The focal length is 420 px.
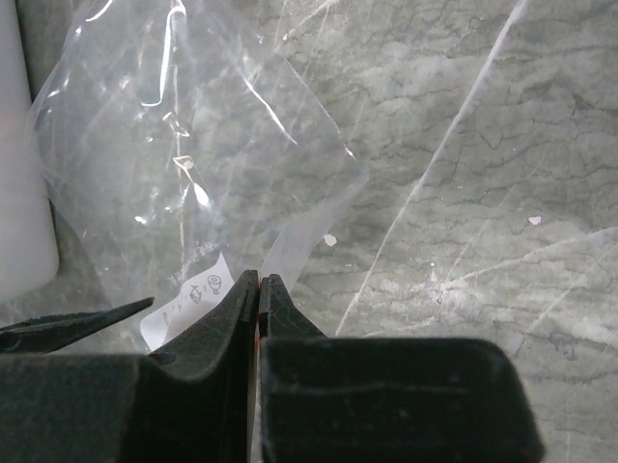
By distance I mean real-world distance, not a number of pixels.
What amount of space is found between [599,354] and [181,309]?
255 millimetres

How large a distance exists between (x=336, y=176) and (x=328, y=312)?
7.9cm

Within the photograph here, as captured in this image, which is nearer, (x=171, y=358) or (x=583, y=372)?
(x=171, y=358)

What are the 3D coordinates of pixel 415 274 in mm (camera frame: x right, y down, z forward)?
(52, 21, 212)

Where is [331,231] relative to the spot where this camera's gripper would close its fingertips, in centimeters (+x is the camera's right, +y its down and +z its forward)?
(2.9, -1.8, 8.3)

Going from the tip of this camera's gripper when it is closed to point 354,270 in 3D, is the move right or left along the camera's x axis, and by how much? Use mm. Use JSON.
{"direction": "right", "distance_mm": 41}

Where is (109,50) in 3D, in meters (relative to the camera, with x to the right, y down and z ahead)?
(-0.144, -0.130, 0.289)

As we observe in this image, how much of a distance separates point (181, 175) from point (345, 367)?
0.27m

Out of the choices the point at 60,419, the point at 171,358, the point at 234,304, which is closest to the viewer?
the point at 60,419

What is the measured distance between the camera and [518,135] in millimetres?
176

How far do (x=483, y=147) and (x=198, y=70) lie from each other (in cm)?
17.0

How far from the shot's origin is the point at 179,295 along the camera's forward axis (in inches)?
12.24

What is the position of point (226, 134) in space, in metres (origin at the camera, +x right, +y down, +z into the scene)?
(-0.051, -0.059, 0.253)

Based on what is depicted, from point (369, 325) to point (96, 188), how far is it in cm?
25.0

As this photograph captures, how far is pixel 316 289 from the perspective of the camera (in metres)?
0.24

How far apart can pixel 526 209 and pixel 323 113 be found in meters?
0.10

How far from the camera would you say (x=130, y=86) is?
0.29m

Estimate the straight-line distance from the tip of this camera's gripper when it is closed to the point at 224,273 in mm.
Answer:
139

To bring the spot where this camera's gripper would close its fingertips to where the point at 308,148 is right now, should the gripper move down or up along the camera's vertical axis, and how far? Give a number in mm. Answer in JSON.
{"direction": "up", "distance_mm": 63}

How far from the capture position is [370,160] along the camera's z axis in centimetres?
21.1

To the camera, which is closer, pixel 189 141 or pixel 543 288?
pixel 543 288

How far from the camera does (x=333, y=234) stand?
0.23m

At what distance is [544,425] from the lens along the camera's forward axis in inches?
7.78

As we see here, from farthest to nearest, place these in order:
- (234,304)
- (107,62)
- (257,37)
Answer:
(107,62) > (257,37) > (234,304)

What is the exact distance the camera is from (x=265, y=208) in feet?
0.82

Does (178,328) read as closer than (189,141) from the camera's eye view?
No

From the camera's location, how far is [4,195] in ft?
1.07
